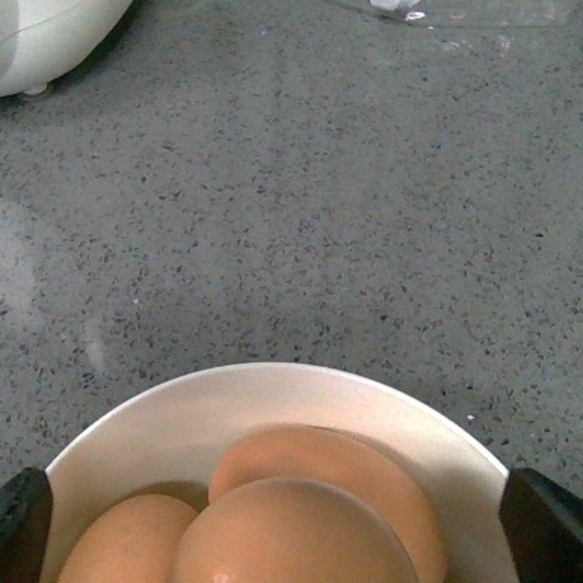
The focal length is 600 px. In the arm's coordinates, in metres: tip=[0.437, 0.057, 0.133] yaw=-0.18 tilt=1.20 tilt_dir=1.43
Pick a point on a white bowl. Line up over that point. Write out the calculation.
White bowl: pixel (163, 440)
Going straight down, the gripper lands at: (264, 484)
Gap right in the picture ≈ -0.023 m
Gap up in the picture ≈ 0.026 m
Picture right, in the arm's axes = (cos(yaw), sin(yaw)) = (cos(-0.18), sin(-0.18)) = (0.984, -0.179)
Picture up, in the arm's axes = (-sin(yaw), cos(yaw)) = (0.179, 0.984)
Move = gap right × picture right + gap up × picture up = -0.023 × (0.984, -0.179) + 0.026 × (0.179, 0.984) = (-0.018, 0.030) m
Goal = tip + move = (0.437, 0.057) + (-0.018, 0.030) = (0.419, 0.087) m
Distance to move = √((-0.018)² + 0.030²) = 0.035 m
Lined up to begin with (within 0.02 m)? 0.035 ≥ 0.02, so no
